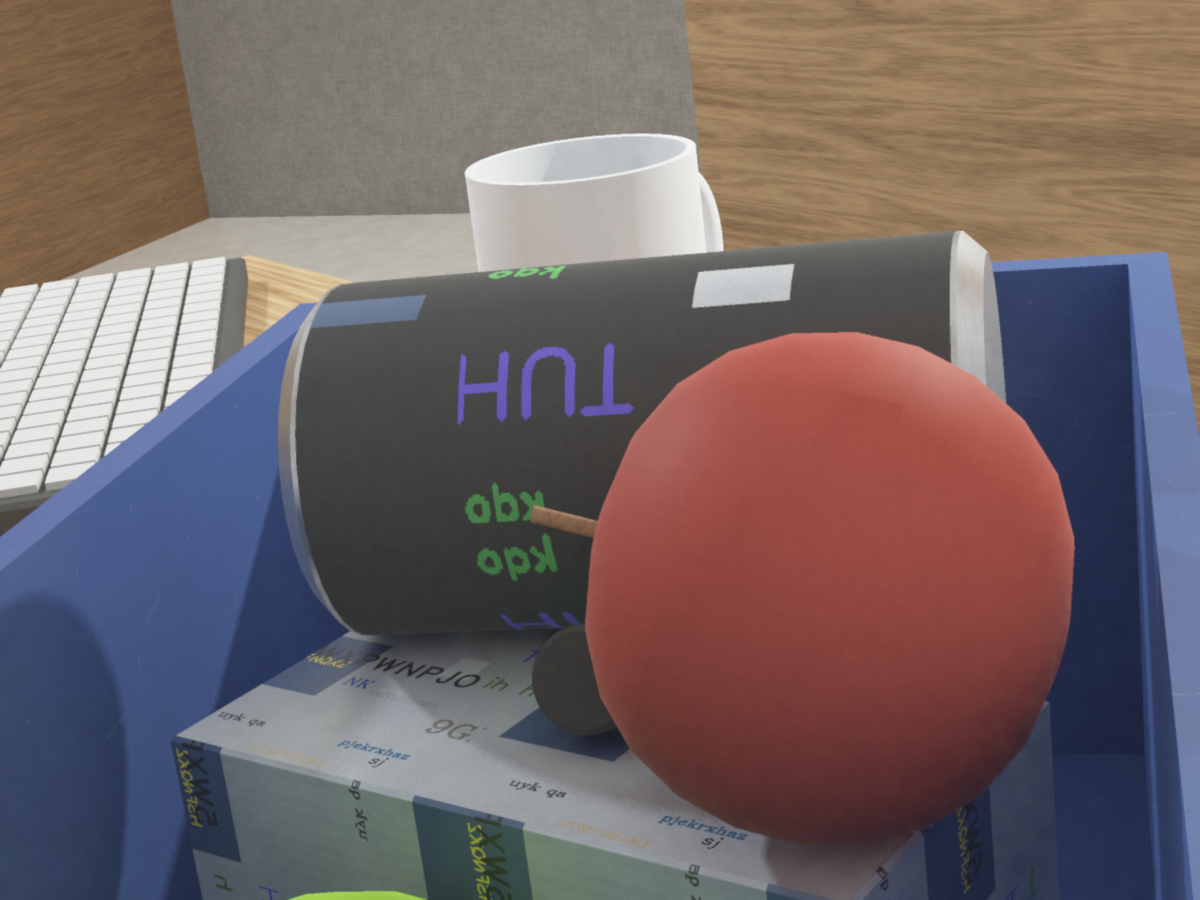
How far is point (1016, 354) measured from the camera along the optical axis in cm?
44.4

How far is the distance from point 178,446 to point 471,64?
4.223 meters

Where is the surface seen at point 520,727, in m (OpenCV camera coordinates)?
(-0.013, 0.047, 0.341)

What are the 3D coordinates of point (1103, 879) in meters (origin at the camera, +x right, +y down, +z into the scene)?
(0.105, 0.089, 0.422)

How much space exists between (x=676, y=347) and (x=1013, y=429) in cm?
7.8

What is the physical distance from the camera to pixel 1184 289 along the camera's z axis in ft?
3.334

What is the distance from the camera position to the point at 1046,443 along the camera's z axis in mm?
449

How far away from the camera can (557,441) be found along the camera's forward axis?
337 millimetres

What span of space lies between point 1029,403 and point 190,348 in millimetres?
504

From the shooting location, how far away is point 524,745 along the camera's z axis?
0.334 metres

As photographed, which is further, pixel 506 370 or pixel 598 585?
pixel 506 370

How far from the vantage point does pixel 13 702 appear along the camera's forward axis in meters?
0.336

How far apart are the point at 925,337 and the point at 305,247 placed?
14.034 ft

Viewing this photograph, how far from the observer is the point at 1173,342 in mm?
376

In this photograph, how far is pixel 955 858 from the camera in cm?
30.4

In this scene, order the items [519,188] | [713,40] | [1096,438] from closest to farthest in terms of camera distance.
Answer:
[1096,438]
[519,188]
[713,40]

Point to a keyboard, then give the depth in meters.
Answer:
(104,365), 0.861 meters
